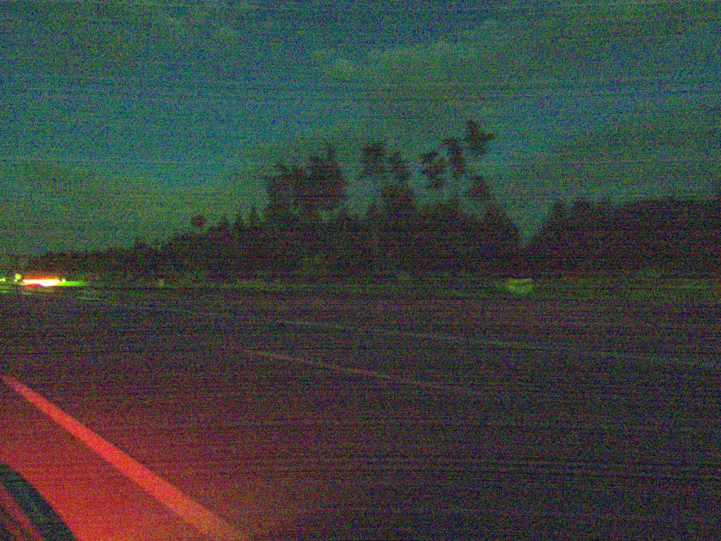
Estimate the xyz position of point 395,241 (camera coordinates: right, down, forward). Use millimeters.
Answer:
(6136, -4773, 76900)

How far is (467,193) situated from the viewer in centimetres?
7652

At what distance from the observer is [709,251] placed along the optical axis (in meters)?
39.2

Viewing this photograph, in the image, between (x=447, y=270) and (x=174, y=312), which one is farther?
(x=447, y=270)

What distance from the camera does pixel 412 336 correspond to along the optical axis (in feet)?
33.9

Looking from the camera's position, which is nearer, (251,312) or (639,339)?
(639,339)

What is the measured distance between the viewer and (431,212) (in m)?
76.0

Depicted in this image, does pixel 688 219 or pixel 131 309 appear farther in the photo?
pixel 688 219

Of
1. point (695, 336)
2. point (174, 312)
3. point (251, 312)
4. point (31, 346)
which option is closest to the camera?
point (695, 336)

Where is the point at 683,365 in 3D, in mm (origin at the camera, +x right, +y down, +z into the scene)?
(4841, 1385, 6516)

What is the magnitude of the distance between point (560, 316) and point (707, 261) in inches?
1691

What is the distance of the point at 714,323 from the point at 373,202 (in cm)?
7058

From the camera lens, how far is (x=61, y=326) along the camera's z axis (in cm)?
1454

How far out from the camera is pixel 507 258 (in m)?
73.4

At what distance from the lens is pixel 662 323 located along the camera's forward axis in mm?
8189

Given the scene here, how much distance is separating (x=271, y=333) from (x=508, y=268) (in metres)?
68.5

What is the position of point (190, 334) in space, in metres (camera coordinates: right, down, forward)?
(-4.35, 1.61, 11.78)

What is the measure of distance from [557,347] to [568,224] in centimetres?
6651

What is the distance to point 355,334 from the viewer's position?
10972 millimetres

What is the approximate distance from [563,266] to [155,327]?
52.0m

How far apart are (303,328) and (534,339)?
19.8 feet

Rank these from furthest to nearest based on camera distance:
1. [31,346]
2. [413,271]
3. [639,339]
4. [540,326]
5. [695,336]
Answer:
[413,271], [31,346], [540,326], [639,339], [695,336]

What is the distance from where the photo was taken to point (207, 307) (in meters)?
19.9
